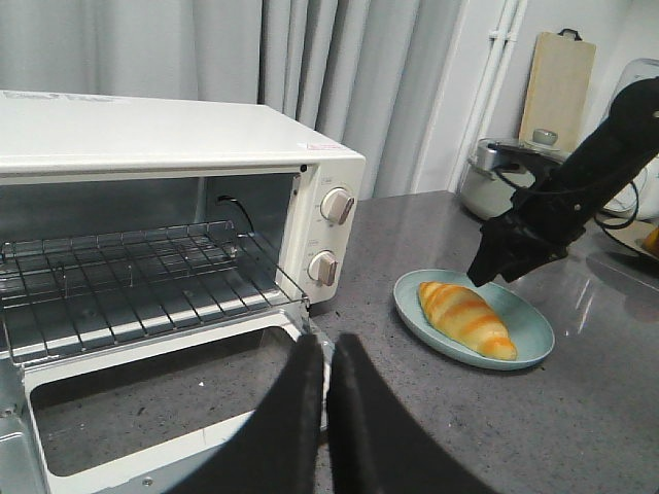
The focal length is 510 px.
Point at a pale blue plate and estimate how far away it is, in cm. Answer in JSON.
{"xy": [529, 329], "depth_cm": 66.2}
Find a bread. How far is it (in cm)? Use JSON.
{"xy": [458, 313], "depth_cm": 60.9}
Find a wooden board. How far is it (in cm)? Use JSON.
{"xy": [563, 61], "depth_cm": 117.9}
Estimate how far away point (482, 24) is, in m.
0.978
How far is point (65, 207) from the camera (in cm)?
55.6
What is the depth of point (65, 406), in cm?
41.1
